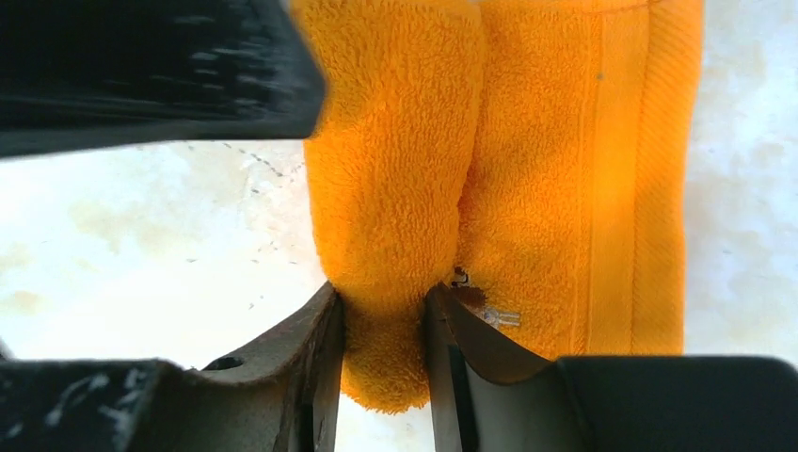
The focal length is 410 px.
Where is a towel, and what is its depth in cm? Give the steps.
Position in the image: (494, 151)
Endpoints: (311, 206), (680, 206)
Span in the image = 680 - 311 = 369 px
Physical span ~ 12.1 cm
Distance from the camera = focal length * physical span / span in the image = 410 * 12.1 / 369 = 13.4 cm
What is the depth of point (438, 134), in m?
0.117
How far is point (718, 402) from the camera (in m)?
0.032
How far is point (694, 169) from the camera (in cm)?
14.3
